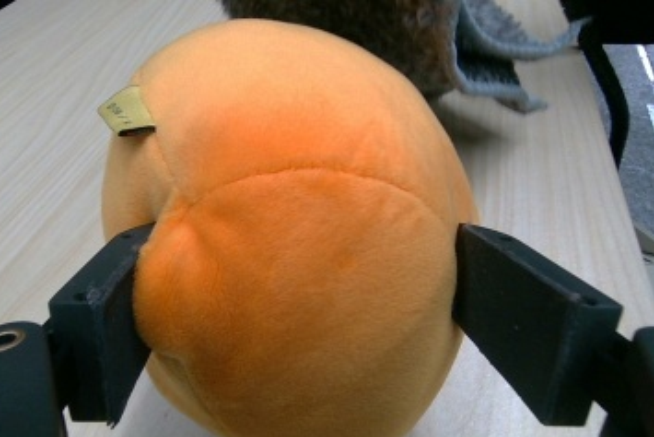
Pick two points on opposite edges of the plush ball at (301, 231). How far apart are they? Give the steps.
Real size ≈ 8.0 cm
Edges: (105, 231), (454, 231)
Apparent size = 454 − 105 = 349 px
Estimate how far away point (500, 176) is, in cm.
20.4
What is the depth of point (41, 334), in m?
0.061
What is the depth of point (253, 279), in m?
0.070
